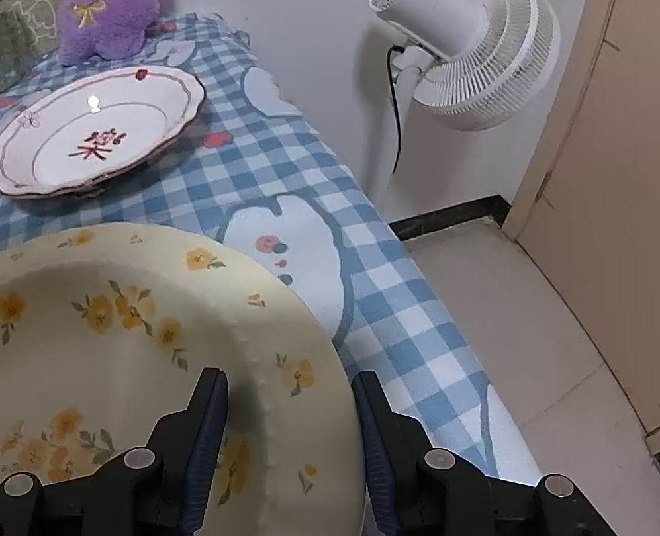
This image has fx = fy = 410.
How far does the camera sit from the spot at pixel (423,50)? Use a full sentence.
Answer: In this image, the depth of the spot at pixel (423,50) is roughly 53.4 cm.
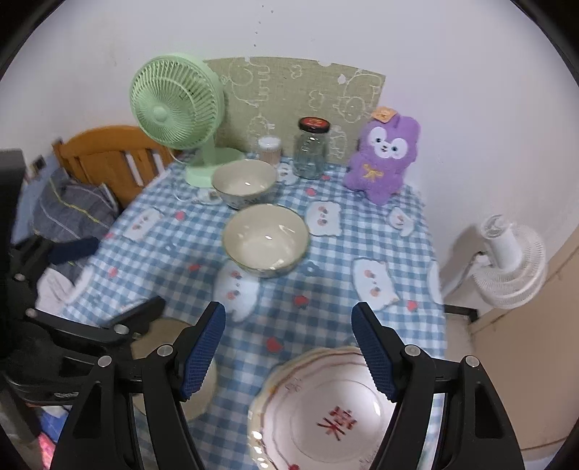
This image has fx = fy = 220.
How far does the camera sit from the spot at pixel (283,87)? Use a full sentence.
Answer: In this image, the depth of the spot at pixel (283,87) is roughly 43.2 cm.
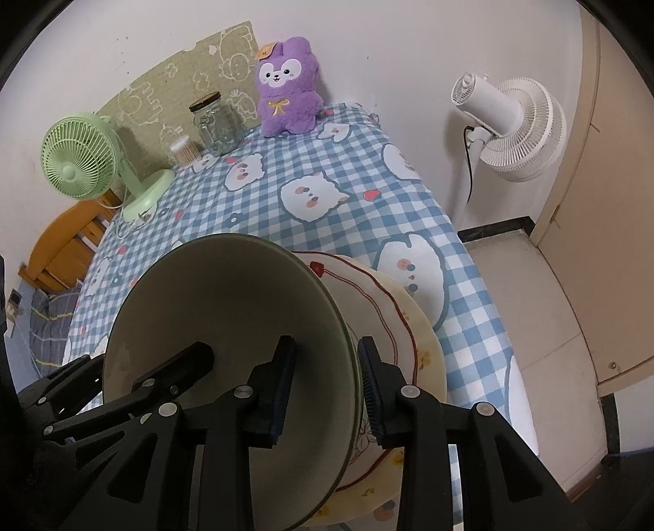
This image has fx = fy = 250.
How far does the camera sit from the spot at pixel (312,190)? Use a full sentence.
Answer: In this image, the depth of the spot at pixel (312,190) is roughly 32.6 cm.
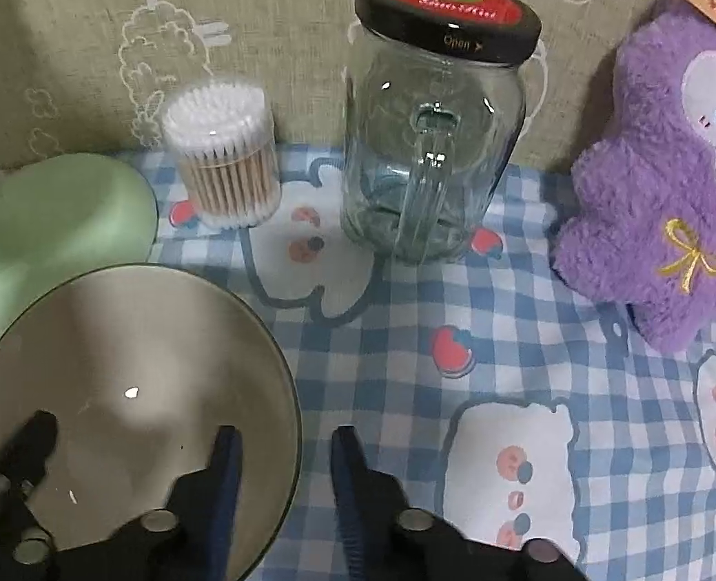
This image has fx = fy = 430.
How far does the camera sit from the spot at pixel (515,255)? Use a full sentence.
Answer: In this image, the depth of the spot at pixel (515,255) is roughly 24.4 cm.
